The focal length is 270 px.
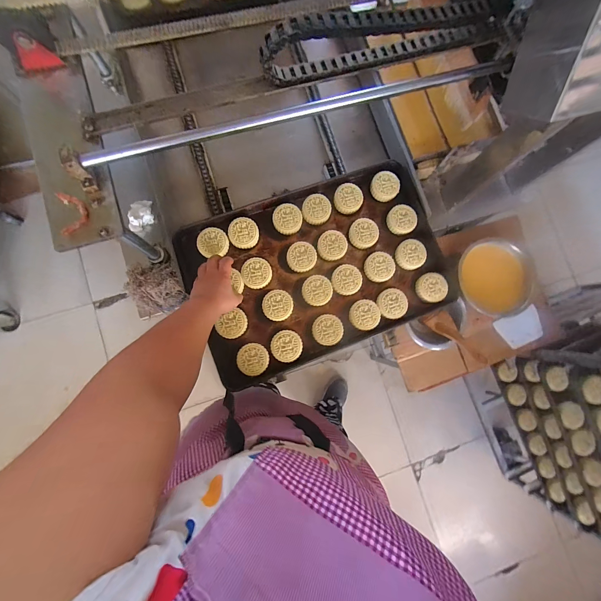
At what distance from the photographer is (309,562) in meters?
0.172

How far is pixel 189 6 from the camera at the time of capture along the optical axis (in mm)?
762

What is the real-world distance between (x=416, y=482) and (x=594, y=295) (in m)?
1.224

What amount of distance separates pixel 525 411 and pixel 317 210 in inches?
41.52

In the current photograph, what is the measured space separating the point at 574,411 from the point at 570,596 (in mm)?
1204

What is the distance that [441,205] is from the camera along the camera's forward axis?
750 millimetres

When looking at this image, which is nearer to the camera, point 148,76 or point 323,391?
point 148,76

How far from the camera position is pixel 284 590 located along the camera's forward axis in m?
0.154

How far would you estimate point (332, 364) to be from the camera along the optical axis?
1322 mm

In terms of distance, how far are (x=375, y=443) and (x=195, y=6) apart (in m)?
1.759

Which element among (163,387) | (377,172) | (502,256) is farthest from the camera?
(502,256)

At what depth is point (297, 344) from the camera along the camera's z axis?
61.5 cm

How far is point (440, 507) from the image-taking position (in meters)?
1.299

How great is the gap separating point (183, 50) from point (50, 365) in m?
1.361

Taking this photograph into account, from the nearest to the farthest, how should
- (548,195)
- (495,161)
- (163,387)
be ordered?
(163,387)
(495,161)
(548,195)

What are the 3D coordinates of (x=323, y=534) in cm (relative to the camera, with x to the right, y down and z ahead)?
(1.6, 16.6, 19.2)

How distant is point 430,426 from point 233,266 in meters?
1.237

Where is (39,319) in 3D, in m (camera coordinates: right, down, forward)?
(-1.161, 0.083, 1.201)

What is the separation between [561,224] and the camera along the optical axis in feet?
4.839

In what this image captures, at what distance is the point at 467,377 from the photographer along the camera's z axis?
1281 millimetres

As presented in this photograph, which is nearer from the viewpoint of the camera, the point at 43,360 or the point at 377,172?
the point at 377,172

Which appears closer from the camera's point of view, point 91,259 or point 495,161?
point 495,161

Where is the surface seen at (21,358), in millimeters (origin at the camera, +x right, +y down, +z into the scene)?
(-1233, 258, 1191)
